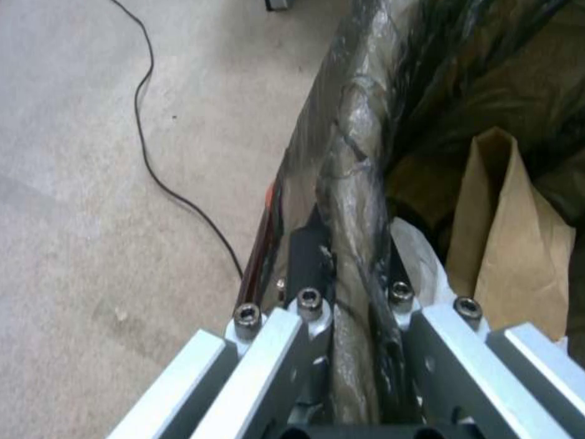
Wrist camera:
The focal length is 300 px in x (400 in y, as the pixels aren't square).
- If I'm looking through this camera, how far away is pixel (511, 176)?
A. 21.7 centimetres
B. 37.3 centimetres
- A
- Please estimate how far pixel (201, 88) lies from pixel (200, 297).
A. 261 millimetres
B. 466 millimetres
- B
